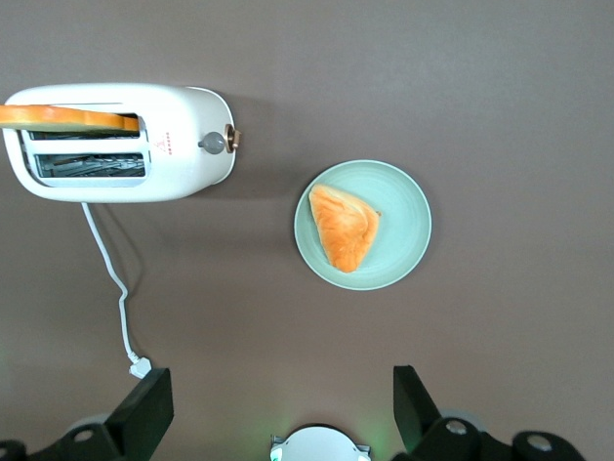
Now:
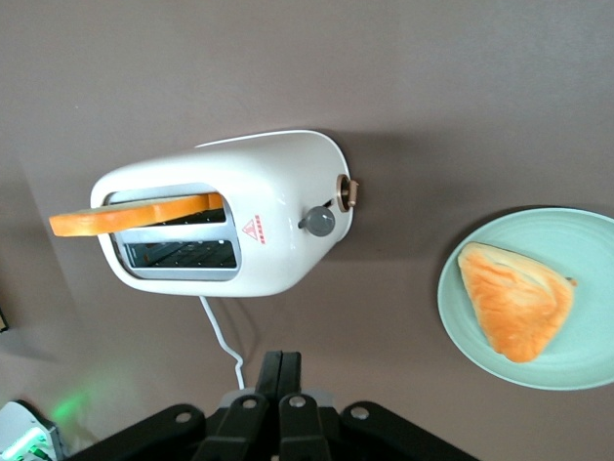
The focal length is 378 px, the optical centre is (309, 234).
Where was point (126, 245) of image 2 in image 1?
[36, 157]
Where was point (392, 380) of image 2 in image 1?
[258, 299]
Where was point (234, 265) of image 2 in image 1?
[143, 174]
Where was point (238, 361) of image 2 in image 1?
[123, 293]
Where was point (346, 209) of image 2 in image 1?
[230, 150]
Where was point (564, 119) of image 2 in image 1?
[376, 105]
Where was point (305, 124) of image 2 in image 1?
[200, 84]
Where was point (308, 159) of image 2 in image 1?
[206, 104]
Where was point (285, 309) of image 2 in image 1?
[171, 242]
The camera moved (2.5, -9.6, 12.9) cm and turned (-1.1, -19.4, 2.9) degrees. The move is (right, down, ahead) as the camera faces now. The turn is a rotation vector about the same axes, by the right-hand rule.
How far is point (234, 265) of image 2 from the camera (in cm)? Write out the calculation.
Match in image 1: (143, 174)
Lens distortion: small
Without the rotation = (143, 174) rotated by (1.1, 19.4, -2.9) degrees = (278, 176)
Parallax in y = 176 − 265 = -89 px
Pixels from centre = 176 − 234 = -58 px
Depth = (focal length × move down − pixels from centre × move ahead) / parallax = (378 × (-9.6) − (-58) × 12.9) / (-89) = (-3628.8 − (-748.2)) / (-89) = -2880.6 / (-89) = 32.4 cm
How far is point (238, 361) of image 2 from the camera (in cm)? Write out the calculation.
Match in image 1: (123, 293)
Lens distortion: small
Without the rotation = (123, 293) rotated by (1.1, 19.4, -2.9) degrees = (267, 286)
Parallax in y = 286 − 361 = -75 px
Pixels from centre = 286 − 234 = 52 px
Depth = (focal length × move down − pixels from centre × move ahead) / parallax = (378 × (-9.6) − 52 × 12.9) / (-75) = (-3628.8 − 670.8) / (-75) = -4299.6 / (-75) = 57.3 cm
